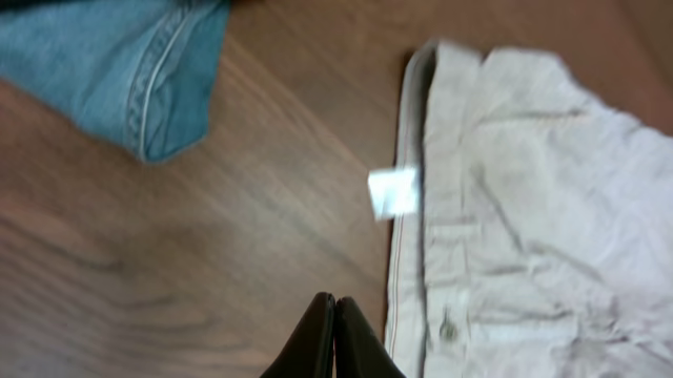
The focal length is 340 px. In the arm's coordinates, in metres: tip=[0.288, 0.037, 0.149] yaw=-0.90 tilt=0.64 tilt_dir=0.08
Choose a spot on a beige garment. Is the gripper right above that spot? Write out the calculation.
Beige garment: at (531, 279)
Going straight down, the gripper lands at: (250, 249)
Error right in the image ~ 0.274 m
Error up in the image ~ -0.039 m
Image right, in the arm's axes = (cos(yaw), sin(yaw)) = (cos(-0.90), sin(-0.90)) = (0.622, -0.783)
Image up, in the arm's axes = (-sin(yaw), cos(yaw)) = (0.783, 0.622)
Move = error right * image right + error up * image up = 0.274 * (0.622, -0.783) + (-0.039) * (0.783, 0.622) = (0.140, -0.239) m
Goal = tip + move = (0.288, 0.037) + (0.140, -0.239) = (0.428, -0.202) m
Distance to move = sqrt(0.140**2 + (-0.239)**2) = 0.277 m
Lined up (within 0.02 m)? 0.277 >= 0.02, so no
